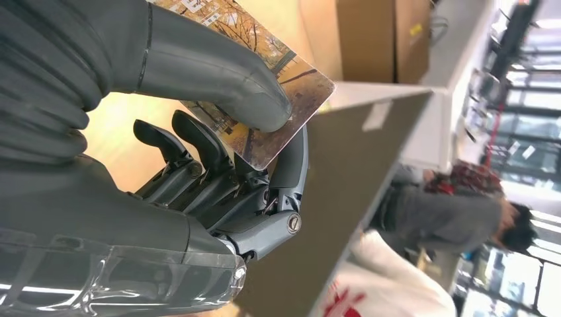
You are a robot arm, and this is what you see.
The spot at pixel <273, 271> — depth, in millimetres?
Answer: 305 mm
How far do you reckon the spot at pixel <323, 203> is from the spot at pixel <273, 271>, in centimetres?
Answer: 10.0 cm
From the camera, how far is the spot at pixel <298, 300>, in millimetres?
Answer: 259 mm
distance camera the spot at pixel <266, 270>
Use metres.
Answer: 0.312 m
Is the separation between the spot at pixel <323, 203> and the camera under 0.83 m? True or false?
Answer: true
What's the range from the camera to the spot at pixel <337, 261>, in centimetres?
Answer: 27.3 cm
